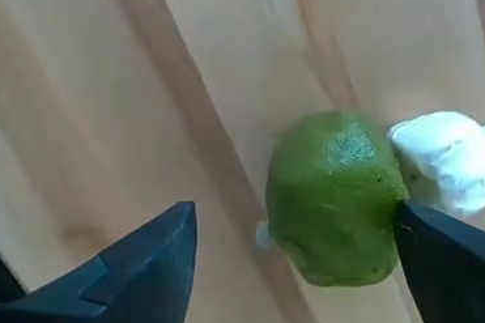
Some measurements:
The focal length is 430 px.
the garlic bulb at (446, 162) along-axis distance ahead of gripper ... 1.4 centimeters
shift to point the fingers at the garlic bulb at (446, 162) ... right by 4.1 centimeters and up by 0.9 centimeters
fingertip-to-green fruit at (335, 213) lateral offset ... right by 0.7 centimeters
